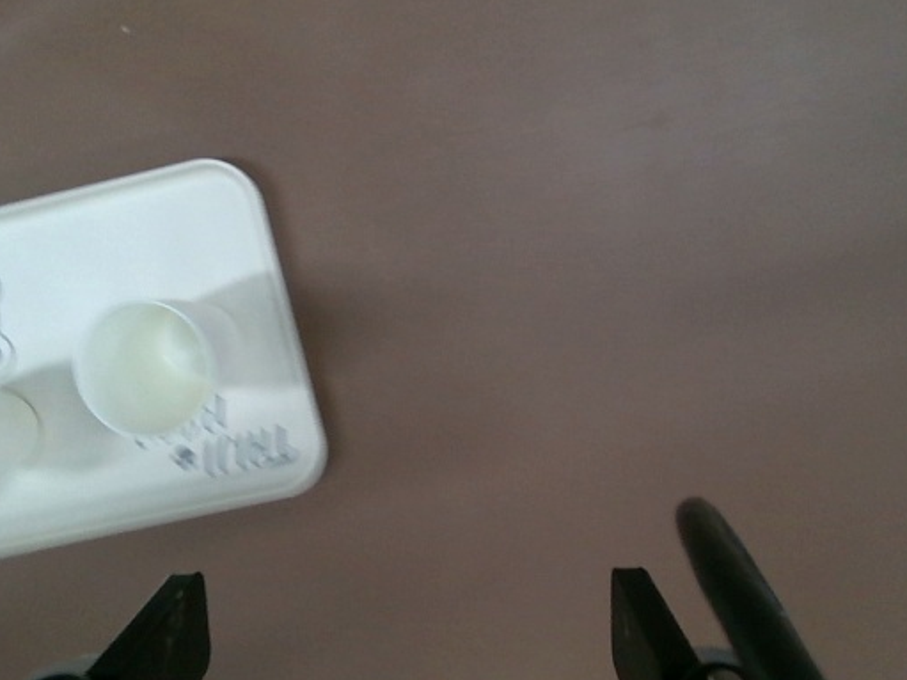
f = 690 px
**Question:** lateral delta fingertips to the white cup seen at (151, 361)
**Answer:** 7.2 inches left

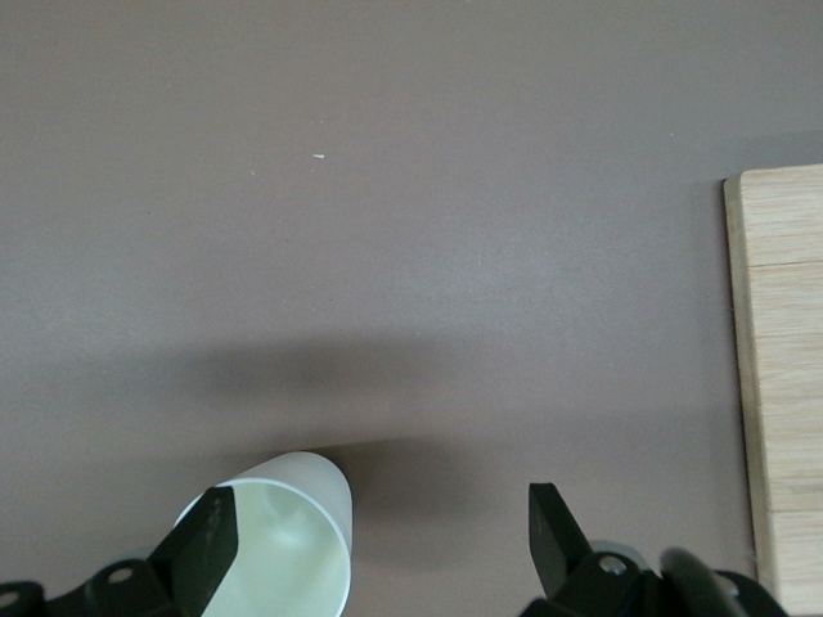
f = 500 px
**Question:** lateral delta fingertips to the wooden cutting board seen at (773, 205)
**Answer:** 8.1 inches right

